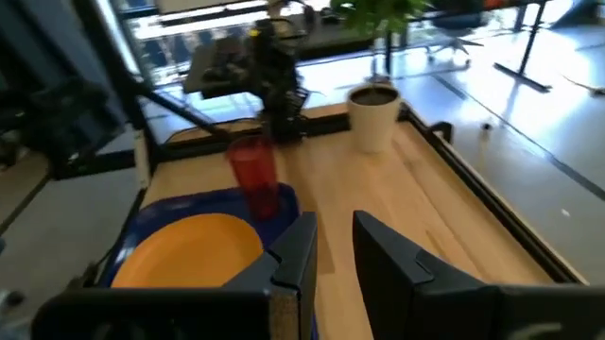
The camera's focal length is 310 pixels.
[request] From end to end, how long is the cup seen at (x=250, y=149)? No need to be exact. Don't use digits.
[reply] Seventeen centimetres
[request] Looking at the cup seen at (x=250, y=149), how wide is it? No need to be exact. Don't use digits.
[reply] Eight centimetres
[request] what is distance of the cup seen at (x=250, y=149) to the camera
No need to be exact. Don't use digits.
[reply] Fifty-nine centimetres
